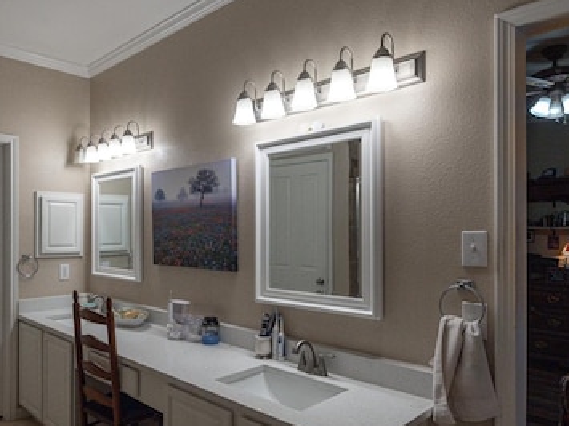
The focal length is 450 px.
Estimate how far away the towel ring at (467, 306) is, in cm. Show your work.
Edges: (437, 303), (486, 303)
True span ≈ 17.5 cm
Apparent span = 486 - 437 = 49 px
Depth = focal length * true span / apparent span = 450 * 17.5 / 49 = 160.7 cm
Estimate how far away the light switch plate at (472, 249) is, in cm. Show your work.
Edges: (474, 230), (474, 268)
True span ≈ 13.4 cm
Apparent span = 268 - 230 = 38 px
Depth = focal length * true span / apparent span = 450 * 13.4 / 38 = 158.7 cm
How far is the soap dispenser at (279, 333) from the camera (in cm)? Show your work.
Edges: (280, 311), (278, 360)
True span ≈ 23.6 cm
Apparent span = sqrt((280 - 278)^2 + (360 - 311)^2) = 49 px
Depth = focal length * true span / apparent span = 450 * 23.6 / 49 = 216.7 cm
